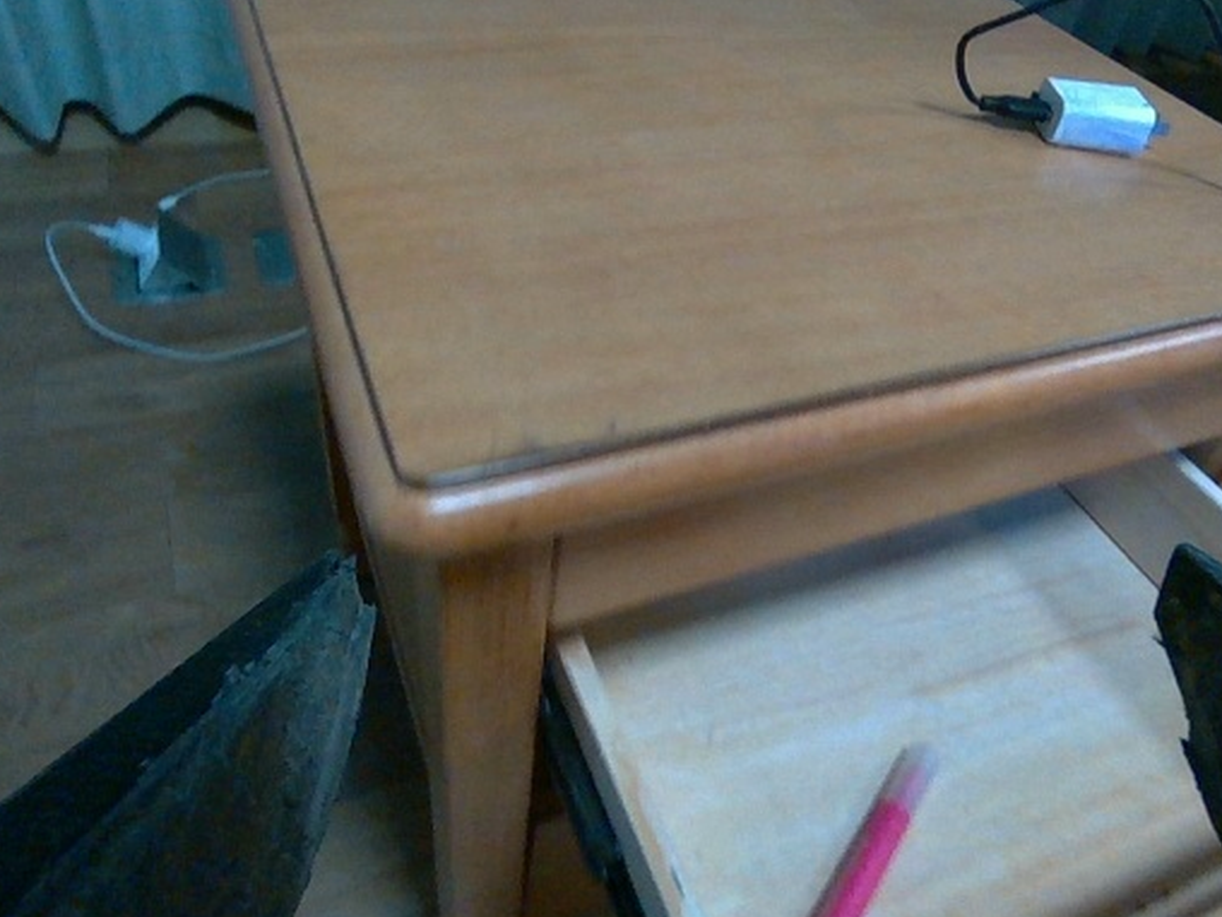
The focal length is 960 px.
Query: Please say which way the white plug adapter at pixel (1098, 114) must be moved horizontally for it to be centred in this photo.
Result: left
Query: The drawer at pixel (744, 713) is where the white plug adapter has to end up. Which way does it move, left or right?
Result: left
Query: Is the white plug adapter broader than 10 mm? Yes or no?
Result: yes
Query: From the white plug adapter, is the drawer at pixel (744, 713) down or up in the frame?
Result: down
